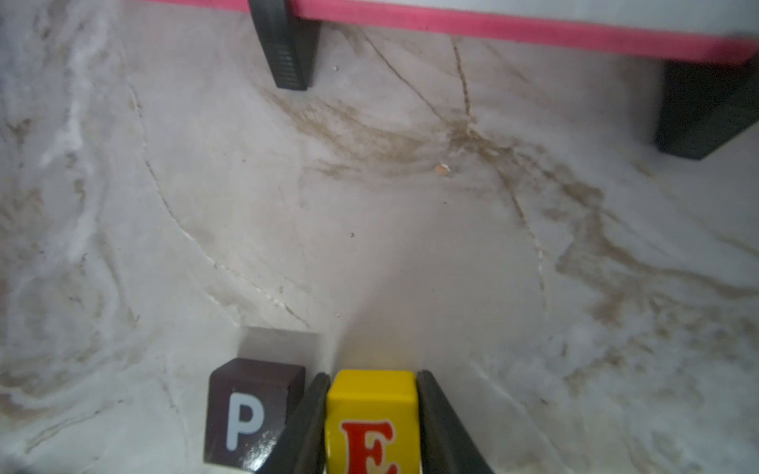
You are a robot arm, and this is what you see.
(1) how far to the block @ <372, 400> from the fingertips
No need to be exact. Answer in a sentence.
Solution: The gap is 17 millimeters.
